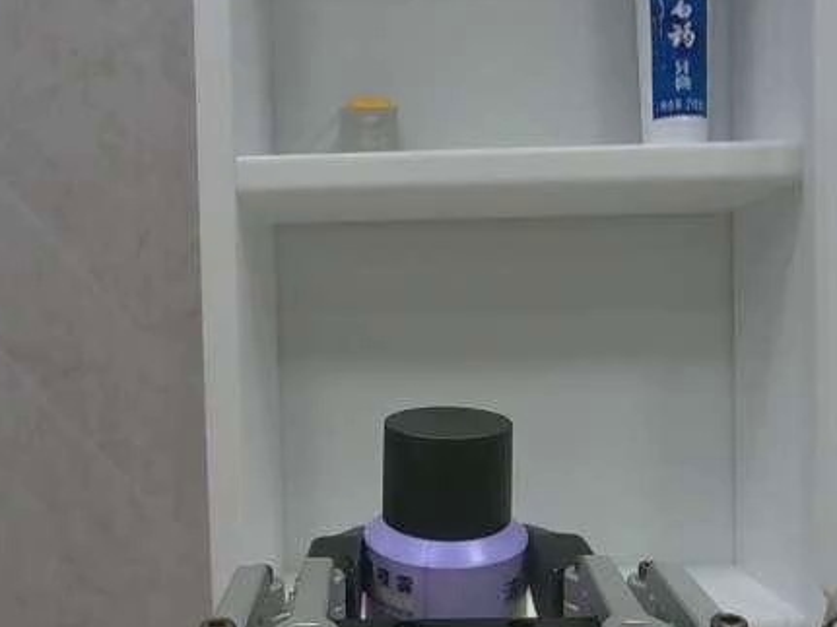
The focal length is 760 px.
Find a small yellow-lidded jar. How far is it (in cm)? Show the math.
Location: (369, 123)
Opposite edges: (339, 125), (397, 122)
Size in the image = √((397 - 339)² + (125 - 122)²) = 58 px
Real size ≈ 3.1 cm
Depth = focal length · real size / size in the image = 760 · 3.1 / 58 = 40.6 cm
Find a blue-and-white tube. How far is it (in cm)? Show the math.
Location: (674, 16)
Opposite edges: (637, 22), (709, 22)
Size in the image = 709 - 637 = 72 px
Real size ≈ 3.6 cm
Depth = focal length · real size / size in the image = 760 · 3.6 / 72 = 38.0 cm
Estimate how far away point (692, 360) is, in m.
0.445
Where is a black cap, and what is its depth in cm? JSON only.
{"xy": [445, 515], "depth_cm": 19.3}
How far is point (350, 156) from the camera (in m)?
0.351
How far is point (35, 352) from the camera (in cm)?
46.5
